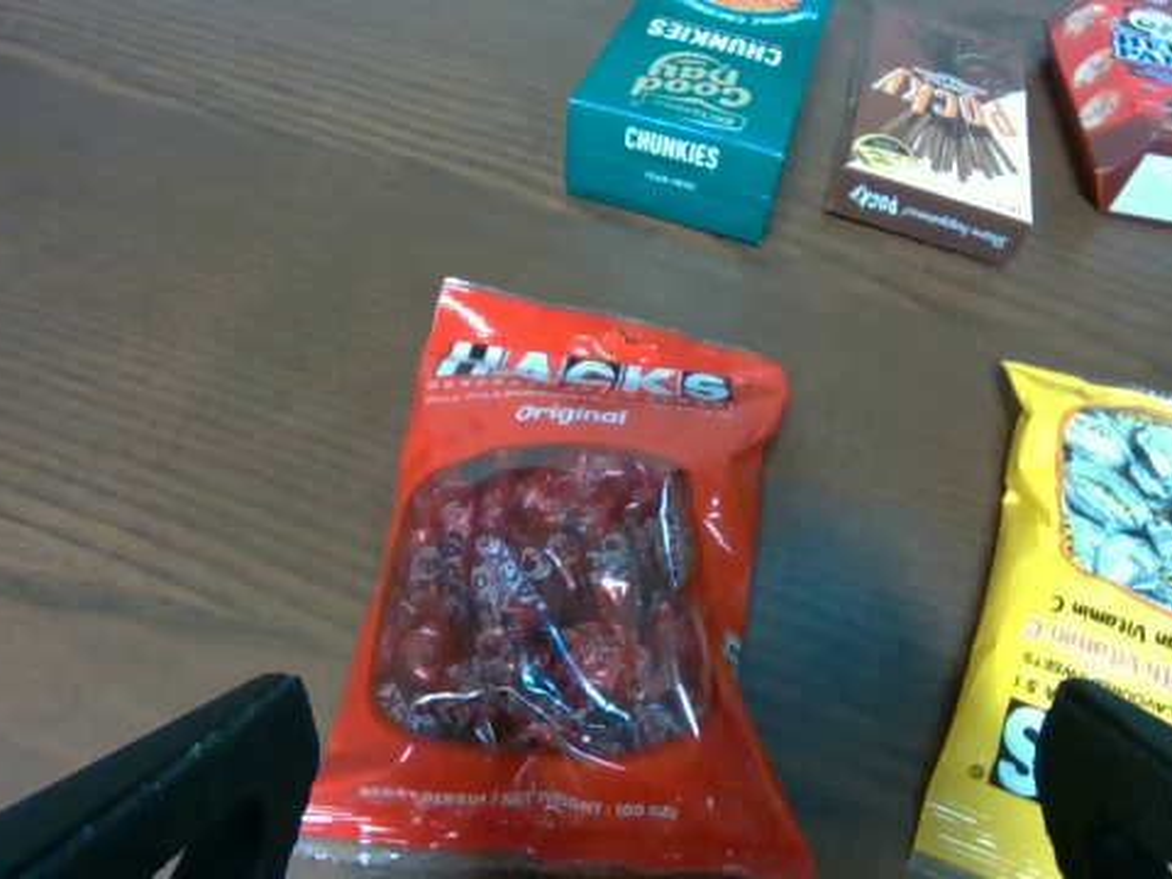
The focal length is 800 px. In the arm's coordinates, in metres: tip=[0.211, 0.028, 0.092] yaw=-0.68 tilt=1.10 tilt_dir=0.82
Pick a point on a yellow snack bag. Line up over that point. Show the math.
Yellow snack bag: at (1161, 570)
Where the gripper would land: (610, 836)
Offset right in the picture ≈ 0.145 m
Offset up in the picture ≈ 0.070 m
Picture right, in the arm's axes = (cos(yaw), sin(yaw)) = (cos(-0.68), sin(-0.68)) = (0.778, -0.629)
Picture up, in the arm's axes = (-sin(yaw), cos(yaw)) = (0.629, 0.778)
Move = offset right × picture right + offset up × picture up = 0.145 × (0.778, -0.629) + 0.070 × (0.629, 0.778) = (0.157, -0.037) m
New position = tip + move = (0.211, 0.028) + (0.157, -0.037) = (0.368, -0.009) m
Distance to move = √(0.157² + (-0.037)²) = 0.161 m
Lined up to begin with (within 0.02 m)? 0.161 ≥ 0.02, so no
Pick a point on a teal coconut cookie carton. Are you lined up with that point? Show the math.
Teal coconut cookie carton: at (682, 108)
Where the gripper would land: (610, 836)
Offset right in the picture ≈ 0.012 m
Offset up in the picture ≈ 0.230 m
Picture right, in the arm's axes = (cos(yaw), sin(yaw)) = (cos(-0.68), sin(-0.68)) = (0.778, -0.629)
Picture up, in the arm's axes = (-sin(yaw), cos(yaw)) = (0.629, 0.778)
Move = offset right × picture right + offset up × picture up = 0.012 × (0.778, -0.629) + 0.230 × (0.629, 0.778) = (0.154, 0.171) m
New position = tip + move = (0.211, 0.028) + (0.154, 0.171) = (0.365, 0.199) m
Distance to move = √(0.154² + 0.171²) = 0.230 m
Lined up (within 0.02 m)? 0.230 ≥ 0.02, so no
